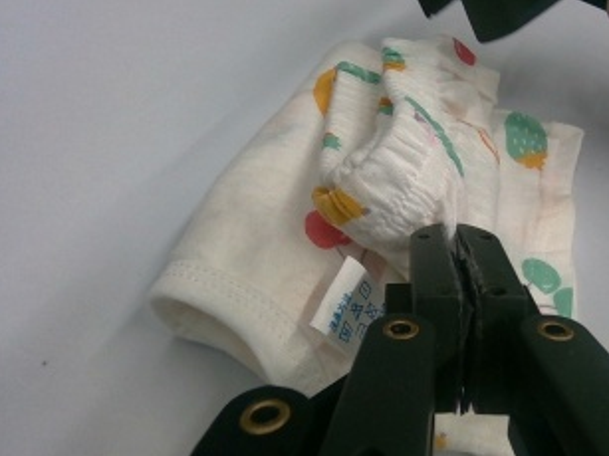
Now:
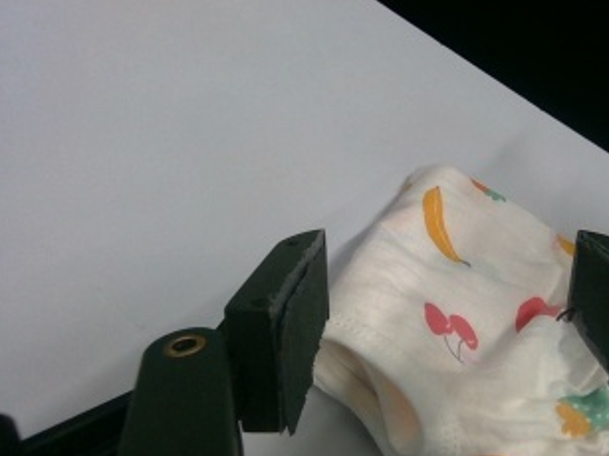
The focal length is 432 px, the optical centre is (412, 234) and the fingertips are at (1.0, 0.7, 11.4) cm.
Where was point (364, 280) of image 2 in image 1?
[215, 209]
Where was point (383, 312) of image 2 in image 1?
[238, 244]
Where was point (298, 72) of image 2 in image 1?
out of view
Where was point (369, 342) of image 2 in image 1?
[211, 288]
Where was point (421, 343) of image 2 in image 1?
[295, 271]
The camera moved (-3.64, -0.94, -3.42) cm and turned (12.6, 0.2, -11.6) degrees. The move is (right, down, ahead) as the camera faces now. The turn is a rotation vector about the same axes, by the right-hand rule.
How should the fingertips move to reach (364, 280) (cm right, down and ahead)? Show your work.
Match in image 1: (215, 209)
Lens distortion: small
With the camera's turn undone = (215, 209) rotated by (-12.6, -0.2, 11.6) degrees = (212, 264)
Disparity in x = 212 - 364 = -152 px
Pixels from centre = 212 - 412 = -200 px
Depth = (focal length * move right - pixels from centre * move ahead) / disparity = (432 * (-3.64) - (-200) * (-3.42)) / (-152) = (-1572.48 - 684) / (-152) = -2256.48 / (-152) = 14.8 cm
Right of the camera = (x - centre x) * depth / focal length = (364 - 412) * 14.8 / 432 = -1.6 cm
Down from the camera = (y - centre y) * depth / focal length = (280 - 234) * 14.8 / 432 = 1.6 cm
Offset = (right, down, depth) - fingertips = (-1.6, 1.6, 14.8) - (1.0, 0.7, 11.4) = (-2.6, 0.9, 3.4) cm
Between the fingers? no
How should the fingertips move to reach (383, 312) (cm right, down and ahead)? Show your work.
Match in image 1: (238, 244)
Lens distortion: small
With the camera's turn undone = (238, 244) rotated by (-12.6, -0.2, 11.6) degrees = (224, 304)
Disparity in x = 224 - 383 = -159 px
Pixels from centre = 224 - 412 = -188 px
Depth = (focal length * move right - pixels from centre * move ahead) / disparity = (432 * (-3.64) - (-188) * (-3.42)) / (-159) = (-1572.48 - 642.96) / (-159) = -2215.44 / (-159) = 13.9 cm
Right of the camera = (x - centre x) * depth / focal length = (383 - 412) * 13.9 / 432 = -0.9 cm
Down from the camera = (y - centre y) * depth / focal length = (312 - 234) * 13.9 / 432 = 2.5 cm
Offset = (right, down, depth) - fingertips = (-0.9, 2.5, 13.9) - (1.0, 0.7, 11.4) = (-1.9, 1.8, 2.5) cm
Between the fingers? no
